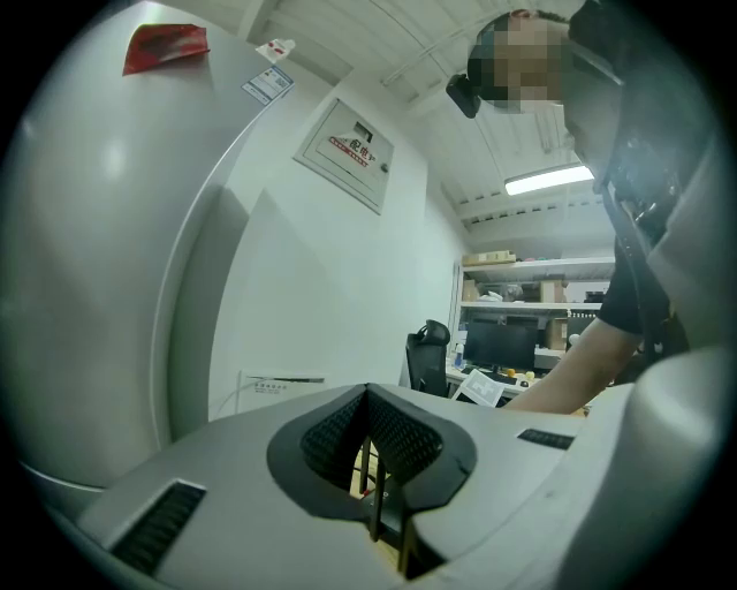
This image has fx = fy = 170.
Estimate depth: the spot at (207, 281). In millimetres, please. 402 millimetres
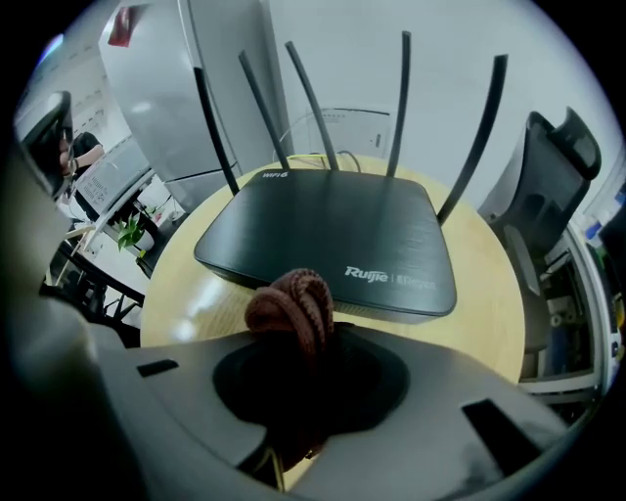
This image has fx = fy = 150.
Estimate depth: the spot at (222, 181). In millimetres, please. 479 millimetres
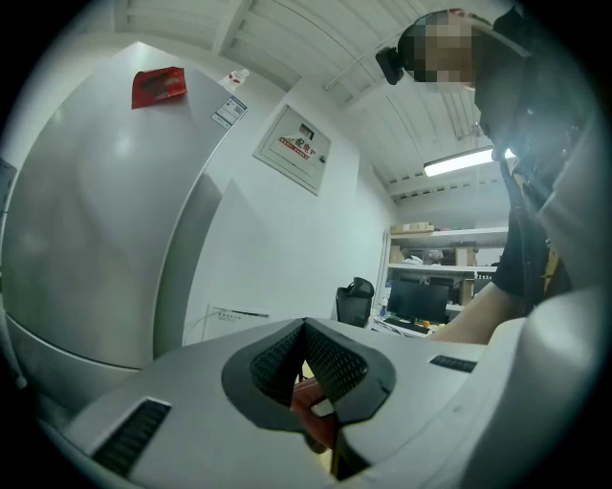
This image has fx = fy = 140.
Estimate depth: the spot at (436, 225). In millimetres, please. 2103 millimetres
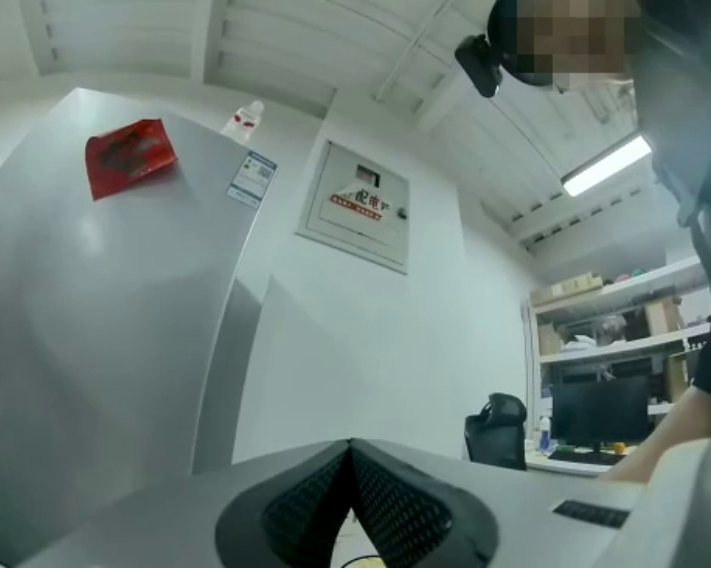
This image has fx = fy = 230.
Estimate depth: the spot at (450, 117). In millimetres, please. 1495 millimetres
